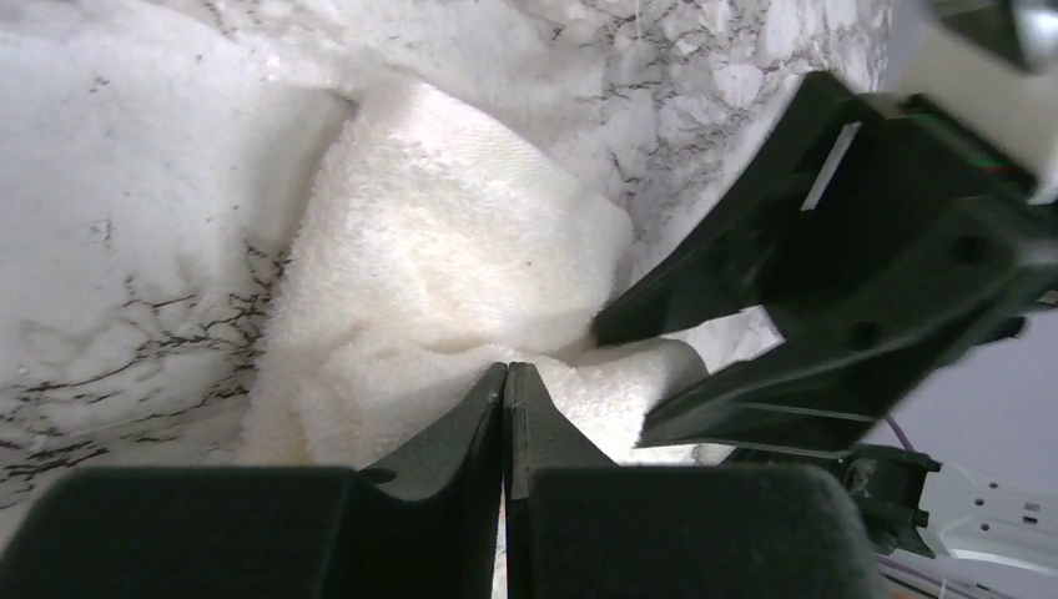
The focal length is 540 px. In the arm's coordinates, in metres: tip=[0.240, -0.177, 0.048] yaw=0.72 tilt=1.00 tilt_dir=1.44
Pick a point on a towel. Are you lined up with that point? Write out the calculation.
Towel: at (457, 268)
Where the gripper would land if it went straight down: (449, 352)
Error right in the image: about 0.004 m
Error up in the image: about 0.026 m
Image right, in the arm's axes = (cos(yaw), sin(yaw)) = (cos(0.72), sin(0.72)) = (0.752, 0.659)
Image up, in the arm's axes = (-sin(yaw), cos(yaw)) = (-0.659, 0.752)
Move = error right * image right + error up * image up = 0.004 * (0.752, 0.659) + 0.026 * (-0.659, 0.752) = (-0.014, 0.022) m
New position = tip + move = (0.240, -0.177) + (-0.014, 0.022) = (0.226, -0.155) m
Length of the move = sqrt((-0.014)^2 + 0.022^2) = 0.026 m
Lined up (within 0.02 m)? 0.026 >= 0.02, so no
